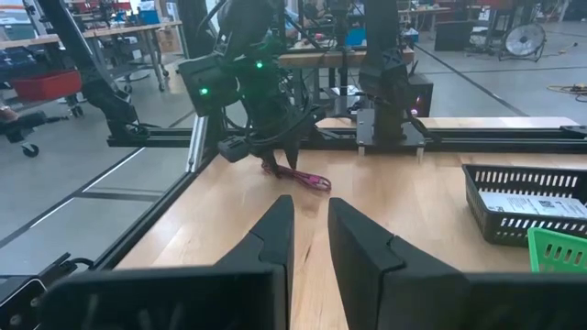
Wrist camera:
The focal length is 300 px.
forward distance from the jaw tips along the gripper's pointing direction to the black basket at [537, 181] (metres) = 0.25
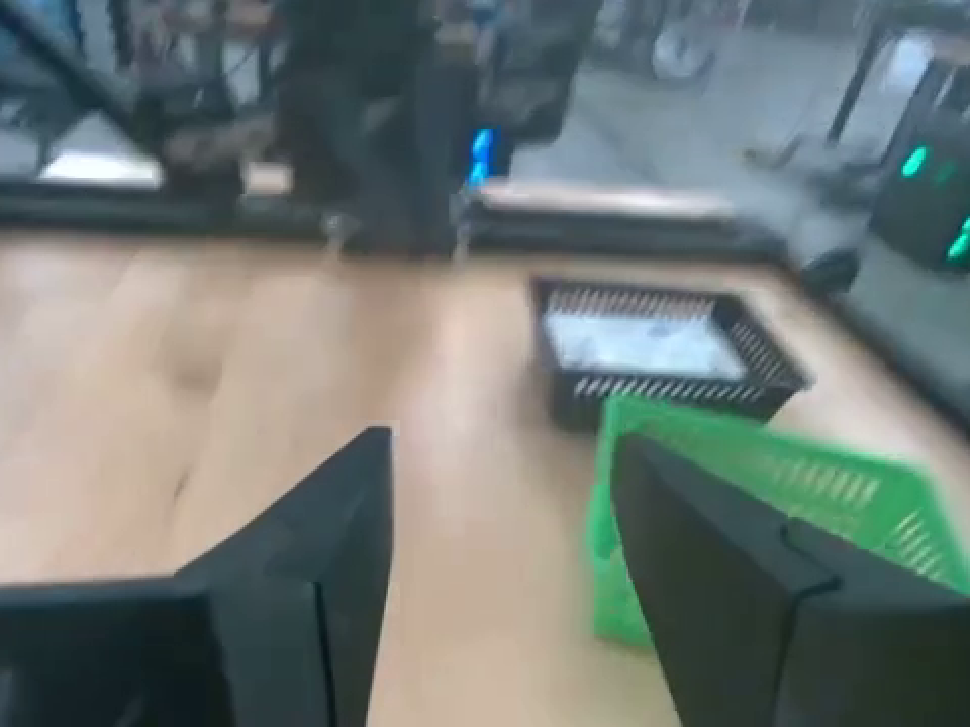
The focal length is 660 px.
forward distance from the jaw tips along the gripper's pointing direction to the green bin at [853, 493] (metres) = 0.18
